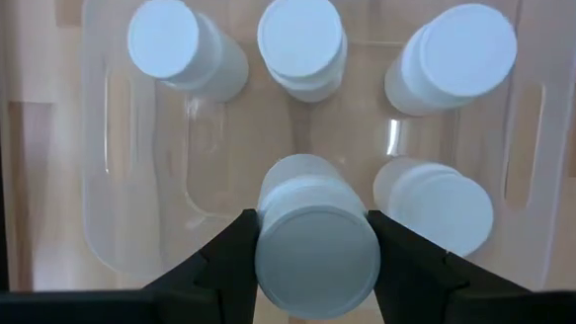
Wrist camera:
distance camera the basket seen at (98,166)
9.4 in
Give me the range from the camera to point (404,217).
5.2 in
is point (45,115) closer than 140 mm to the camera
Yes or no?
no
